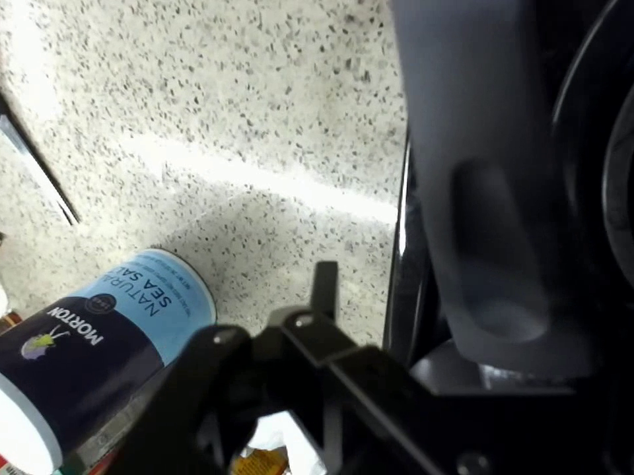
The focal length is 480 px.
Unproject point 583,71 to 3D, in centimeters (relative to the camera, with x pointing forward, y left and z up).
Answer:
(14.5, -8.3, 5.2)

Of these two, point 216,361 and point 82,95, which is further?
point 82,95

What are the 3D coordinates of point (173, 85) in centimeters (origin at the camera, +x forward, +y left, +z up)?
(29.7, 8.5, 9.1)

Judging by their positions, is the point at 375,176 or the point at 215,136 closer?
the point at 375,176

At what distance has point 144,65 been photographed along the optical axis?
0.302 metres

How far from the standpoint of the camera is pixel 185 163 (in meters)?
0.323

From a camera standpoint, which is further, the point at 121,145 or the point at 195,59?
the point at 121,145

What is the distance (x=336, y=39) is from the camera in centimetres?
23.2

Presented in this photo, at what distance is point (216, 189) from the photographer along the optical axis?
31.9cm

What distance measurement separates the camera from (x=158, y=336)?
333 mm

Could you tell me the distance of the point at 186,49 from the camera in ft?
0.919

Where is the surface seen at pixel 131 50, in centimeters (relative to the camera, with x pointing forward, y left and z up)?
(30.1, 11.0, 11.2)

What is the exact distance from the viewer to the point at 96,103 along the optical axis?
1.112 ft

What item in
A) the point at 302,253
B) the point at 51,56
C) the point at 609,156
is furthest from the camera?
the point at 51,56

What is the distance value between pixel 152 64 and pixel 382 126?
0.149 meters

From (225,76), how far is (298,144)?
0.055m

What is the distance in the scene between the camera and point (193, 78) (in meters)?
0.287

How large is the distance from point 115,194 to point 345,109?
0.210 meters

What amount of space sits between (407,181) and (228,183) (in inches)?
6.13

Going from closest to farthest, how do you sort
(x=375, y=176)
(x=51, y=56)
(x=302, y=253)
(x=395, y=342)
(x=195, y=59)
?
(x=395, y=342), (x=375, y=176), (x=195, y=59), (x=302, y=253), (x=51, y=56)

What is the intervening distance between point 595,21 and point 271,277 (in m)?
0.241

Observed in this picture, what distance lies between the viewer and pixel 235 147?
295 mm

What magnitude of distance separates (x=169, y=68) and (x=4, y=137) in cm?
20.0
